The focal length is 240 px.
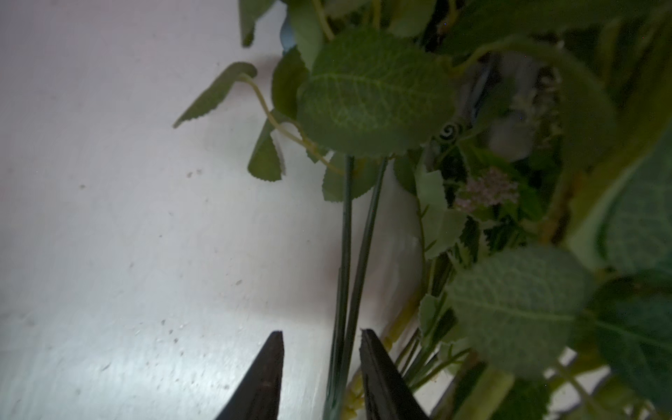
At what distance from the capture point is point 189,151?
0.431 ft

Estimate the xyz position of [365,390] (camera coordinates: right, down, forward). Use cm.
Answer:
(1.6, 6.4, 8.8)

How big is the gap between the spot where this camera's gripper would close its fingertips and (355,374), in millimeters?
64

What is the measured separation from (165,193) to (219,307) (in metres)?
0.066

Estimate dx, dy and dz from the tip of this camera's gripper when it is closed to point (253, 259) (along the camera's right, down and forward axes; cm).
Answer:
(-3.9, -2.4, 4.0)

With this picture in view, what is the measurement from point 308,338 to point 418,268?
0.256 ft

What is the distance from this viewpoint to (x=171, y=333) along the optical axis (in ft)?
0.416

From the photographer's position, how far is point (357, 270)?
0.141m

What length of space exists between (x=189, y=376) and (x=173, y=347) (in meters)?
0.017

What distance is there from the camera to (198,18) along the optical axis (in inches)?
5.32

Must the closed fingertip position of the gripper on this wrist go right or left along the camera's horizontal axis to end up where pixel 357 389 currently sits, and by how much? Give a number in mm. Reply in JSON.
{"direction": "right", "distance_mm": 21}

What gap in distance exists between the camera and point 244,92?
0.449 feet

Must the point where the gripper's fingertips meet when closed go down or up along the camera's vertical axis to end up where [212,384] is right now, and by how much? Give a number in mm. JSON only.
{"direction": "down", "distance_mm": 39}

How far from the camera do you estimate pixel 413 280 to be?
14.7cm

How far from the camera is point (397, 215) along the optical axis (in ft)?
0.482

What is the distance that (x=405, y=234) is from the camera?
5.79 inches

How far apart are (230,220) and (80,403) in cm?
11.4

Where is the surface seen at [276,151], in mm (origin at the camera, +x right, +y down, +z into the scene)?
(-27, -32, 137)

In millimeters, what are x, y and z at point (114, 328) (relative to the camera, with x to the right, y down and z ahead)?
(-109, 58, 123)

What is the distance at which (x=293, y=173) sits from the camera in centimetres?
13.9

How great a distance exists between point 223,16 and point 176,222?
0.115 m

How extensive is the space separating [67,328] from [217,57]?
15.7 cm
